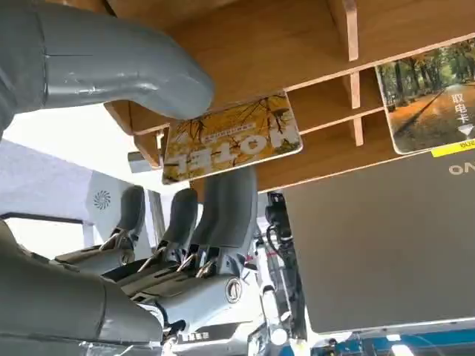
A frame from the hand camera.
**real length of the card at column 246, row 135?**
2.1 inches.

